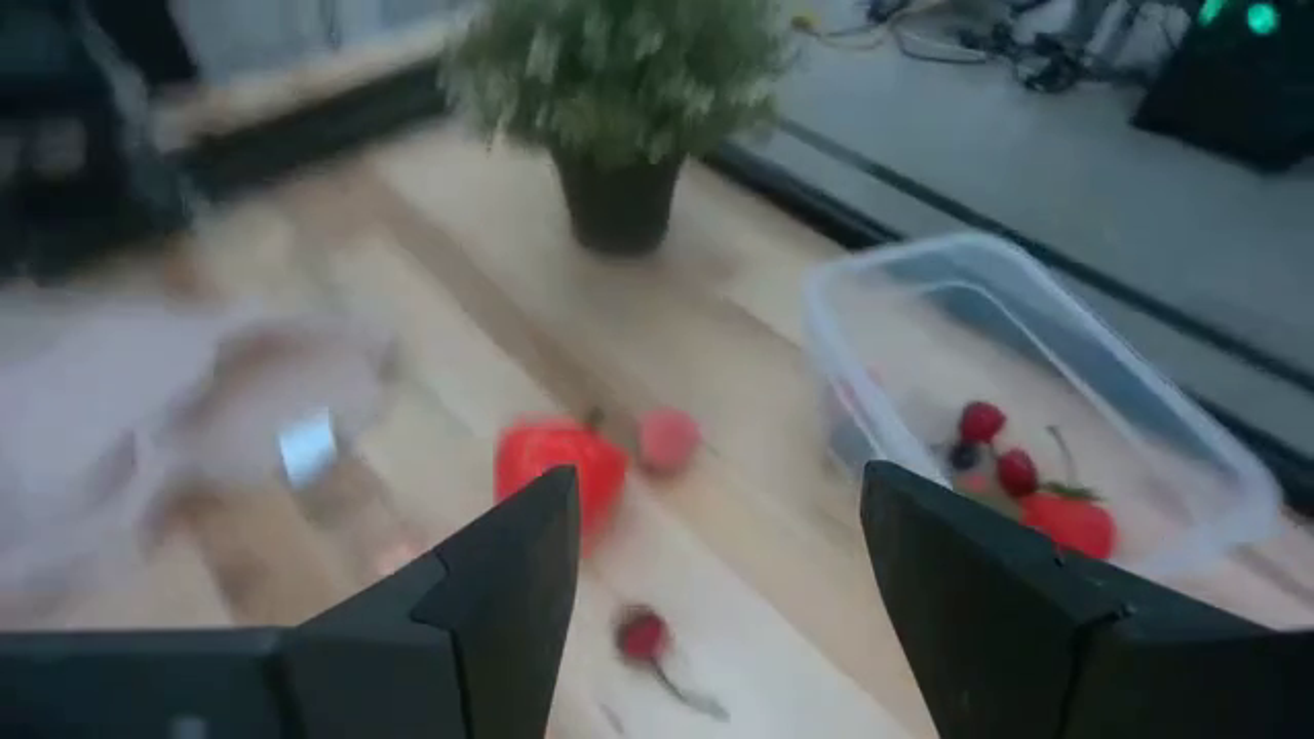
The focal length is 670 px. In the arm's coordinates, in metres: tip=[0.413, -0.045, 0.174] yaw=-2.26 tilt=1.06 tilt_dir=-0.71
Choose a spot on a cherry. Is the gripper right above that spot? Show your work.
Cherry: pixel (645, 635)
Going straight down, the gripper lands: below the picture
Error right in the picture ≈ -0.009 m
Error up in the picture ≈ 0.037 m
Picture right, in the arm's axes = (cos(yaw), sin(yaw)) = (cos(-2.26), sin(-2.26)) = (-0.636, -0.772)
Picture up, in the arm's axes = (-sin(yaw), cos(yaw)) = (0.772, -0.636)
Move = error right · picture right + error up · picture up = -0.009 · (-0.636, -0.772) + 0.037 · (0.772, -0.636) = (0.034, -0.017) m
Target = tip + move = (0.413, -0.045) + (0.034, -0.017) = (0.447, -0.062) m
Distance to move = √(0.034² + (-0.017)²) = 0.038 m
Lined up (within 0.02 m)? 0.038 ≥ 0.02, so no
